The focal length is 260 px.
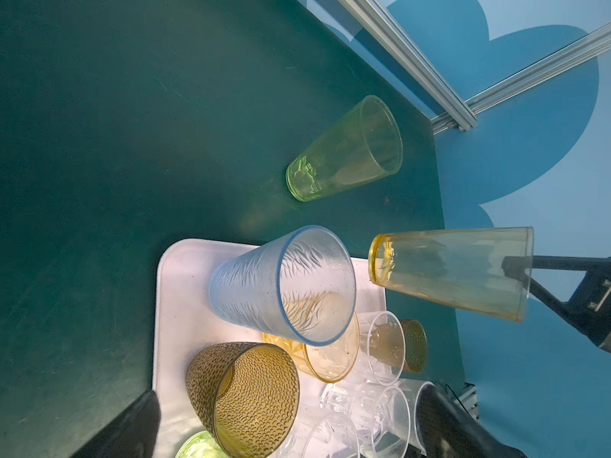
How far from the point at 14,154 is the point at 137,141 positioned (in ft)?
0.292

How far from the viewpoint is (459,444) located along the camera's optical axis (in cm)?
6.9

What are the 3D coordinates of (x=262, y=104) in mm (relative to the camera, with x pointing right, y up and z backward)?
(-62, 162, -374)

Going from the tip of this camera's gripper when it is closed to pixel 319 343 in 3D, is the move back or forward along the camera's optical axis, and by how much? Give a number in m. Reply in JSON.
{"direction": "forward", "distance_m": 0.090}

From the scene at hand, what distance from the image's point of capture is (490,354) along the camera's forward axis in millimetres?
684

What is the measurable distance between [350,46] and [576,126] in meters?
0.528

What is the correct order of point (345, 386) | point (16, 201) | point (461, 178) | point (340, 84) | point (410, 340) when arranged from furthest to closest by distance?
point (461, 178), point (340, 84), point (410, 340), point (345, 386), point (16, 201)

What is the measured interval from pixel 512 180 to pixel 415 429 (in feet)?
2.091

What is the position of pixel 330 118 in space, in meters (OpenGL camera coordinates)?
(0.042, 0.183, -0.480)

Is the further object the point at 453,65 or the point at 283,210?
the point at 453,65

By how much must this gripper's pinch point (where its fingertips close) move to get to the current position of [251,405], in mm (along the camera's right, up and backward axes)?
(-44, -96, -136)

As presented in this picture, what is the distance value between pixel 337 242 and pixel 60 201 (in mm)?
231

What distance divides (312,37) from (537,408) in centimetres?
90.7

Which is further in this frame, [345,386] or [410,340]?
[410,340]

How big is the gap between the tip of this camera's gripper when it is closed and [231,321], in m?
0.173

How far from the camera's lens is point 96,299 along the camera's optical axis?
0.658 feet

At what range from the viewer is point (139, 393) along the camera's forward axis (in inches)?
8.09

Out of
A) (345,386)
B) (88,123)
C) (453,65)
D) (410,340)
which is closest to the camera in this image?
(88,123)

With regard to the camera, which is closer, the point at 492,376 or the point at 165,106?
the point at 165,106

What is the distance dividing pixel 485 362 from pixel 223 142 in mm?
809

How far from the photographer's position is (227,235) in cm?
29.5

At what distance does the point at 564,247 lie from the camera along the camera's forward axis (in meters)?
0.622

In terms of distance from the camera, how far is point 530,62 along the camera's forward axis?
676 mm

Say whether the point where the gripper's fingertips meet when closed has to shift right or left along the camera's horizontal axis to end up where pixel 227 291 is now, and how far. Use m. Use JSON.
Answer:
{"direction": "left", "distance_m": 0.065}

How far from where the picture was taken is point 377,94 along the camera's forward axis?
621 mm

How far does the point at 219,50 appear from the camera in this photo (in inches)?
13.42

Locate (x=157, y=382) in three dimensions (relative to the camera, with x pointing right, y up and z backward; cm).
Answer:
(-13.6, -13.1, -21.6)
